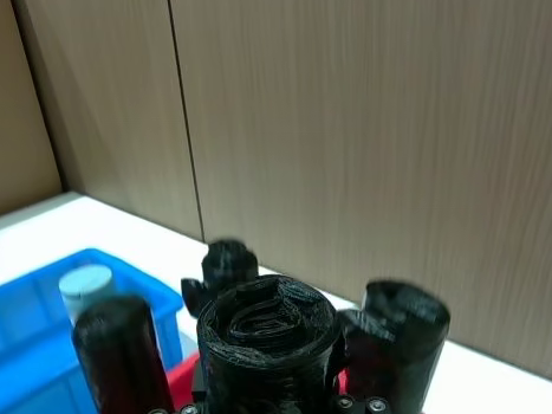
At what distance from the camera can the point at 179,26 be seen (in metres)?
0.54

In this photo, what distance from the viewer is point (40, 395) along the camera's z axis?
12.83 inches

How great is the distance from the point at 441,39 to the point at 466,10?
0.03 metres

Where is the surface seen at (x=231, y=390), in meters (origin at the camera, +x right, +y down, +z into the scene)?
(-0.012, 0.048, 0.120)

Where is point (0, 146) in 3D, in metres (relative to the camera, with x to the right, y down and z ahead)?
(-0.479, -0.106, 0.787)

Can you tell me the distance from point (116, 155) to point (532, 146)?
58.6 centimetres

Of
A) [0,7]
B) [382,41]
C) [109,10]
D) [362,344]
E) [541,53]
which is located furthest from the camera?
[0,7]

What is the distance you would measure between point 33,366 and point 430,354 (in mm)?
390

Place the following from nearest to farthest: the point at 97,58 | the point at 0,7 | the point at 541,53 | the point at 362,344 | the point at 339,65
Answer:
the point at 362,344 < the point at 541,53 < the point at 339,65 < the point at 97,58 < the point at 0,7

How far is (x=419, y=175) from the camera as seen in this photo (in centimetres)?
40.7

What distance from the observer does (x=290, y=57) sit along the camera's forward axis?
454 millimetres

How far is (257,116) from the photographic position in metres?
0.51

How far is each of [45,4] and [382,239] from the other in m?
0.62

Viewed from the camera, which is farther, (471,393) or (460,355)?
(460,355)

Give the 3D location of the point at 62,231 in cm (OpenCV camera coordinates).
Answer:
(-34.3, 3.9, 72.8)

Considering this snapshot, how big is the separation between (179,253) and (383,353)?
0.45 metres

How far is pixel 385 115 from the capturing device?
408 mm

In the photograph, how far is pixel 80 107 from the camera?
0.75 metres

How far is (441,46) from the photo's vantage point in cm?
35.9

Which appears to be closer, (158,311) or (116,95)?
(158,311)

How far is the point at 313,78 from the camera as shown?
444 millimetres

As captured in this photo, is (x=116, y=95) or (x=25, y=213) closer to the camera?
(x=116, y=95)

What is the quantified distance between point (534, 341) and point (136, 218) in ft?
1.91
